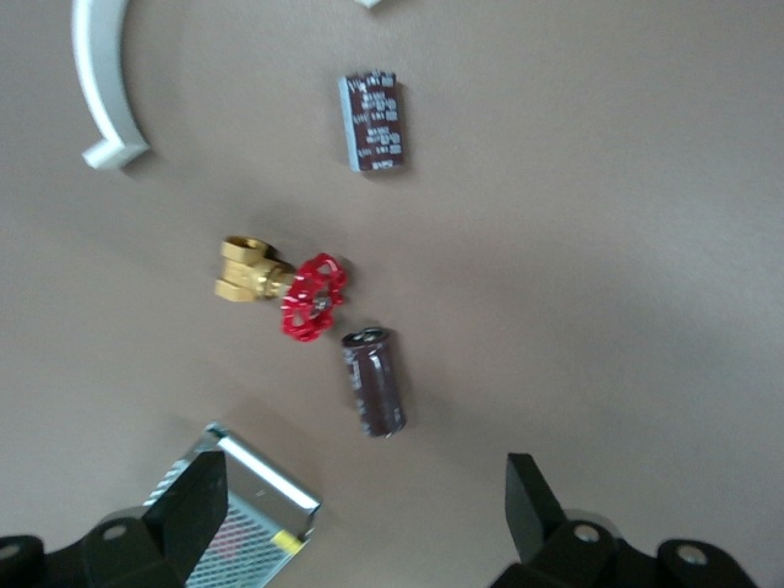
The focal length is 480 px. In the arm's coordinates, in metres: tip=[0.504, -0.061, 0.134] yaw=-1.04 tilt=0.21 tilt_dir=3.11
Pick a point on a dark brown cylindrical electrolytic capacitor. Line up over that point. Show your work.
Dark brown cylindrical electrolytic capacitor: pixel (365, 348)
Spot straight below the gripper: (404, 340)
Gap right in the image: about -0.020 m
Gap up in the image: about 0.003 m
Image right, in the arm's axes = (cos(yaw), sin(yaw)) = (cos(-1.04), sin(-1.04)) = (0.506, -0.862)
Image up, in the arm's axes = (-sin(yaw), cos(yaw)) = (0.862, 0.506)
Move = gap right * image right + gap up * image up = -0.020 * (0.506, -0.862) + 0.003 * (0.862, 0.506) = (-0.008, 0.019) m
Goal = tip + move = (0.504, -0.061) + (-0.008, 0.019) = (0.496, -0.042) m
Length of the move = sqrt((-0.008)^2 + 0.019^2) = 0.021 m
Lined up before the move (within 0.02 m)? 0.021 >= 0.02, so no
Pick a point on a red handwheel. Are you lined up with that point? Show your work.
Red handwheel: pixel (311, 299)
Spot straight below the gripper: (404, 340)
Gap right in the image: about -0.045 m
Gap up in the image: about 0.038 m
Image right, in the arm's axes = (cos(yaw), sin(yaw)) = (cos(-1.04), sin(-1.04)) = (0.506, -0.862)
Image up, in the arm's axes = (-sin(yaw), cos(yaw)) = (0.862, 0.506)
Move = gap right * image right + gap up * image up = -0.045 * (0.506, -0.862) + 0.038 * (0.862, 0.506) = (0.010, 0.058) m
Goal = tip + move = (0.504, -0.061) + (0.010, 0.058) = (0.514, -0.003) m
Length of the move = sqrt(0.010^2 + 0.058^2) = 0.059 m
Lined up (within 0.02 m)? 0.059 >= 0.02, so no
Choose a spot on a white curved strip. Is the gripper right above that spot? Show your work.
White curved strip: pixel (96, 31)
Spot straight below the gripper: (404, 340)
Gap right in the image: about -0.158 m
Gap up in the image: about 0.176 m
Image right, in the arm's axes = (cos(yaw), sin(yaw)) = (cos(-1.04), sin(-1.04)) = (0.506, -0.862)
Image up, in the arm's axes = (-sin(yaw), cos(yaw)) = (0.862, 0.506)
Move = gap right * image right + gap up * image up = -0.158 * (0.506, -0.862) + 0.176 * (0.862, 0.506) = (0.072, 0.225) m
Goal = tip + move = (0.504, -0.061) + (0.072, 0.225) = (0.576, 0.164) m
Length of the move = sqrt(0.072^2 + 0.225^2) = 0.236 m
Lined up (within 0.02 m)? 0.236 >= 0.02, so no
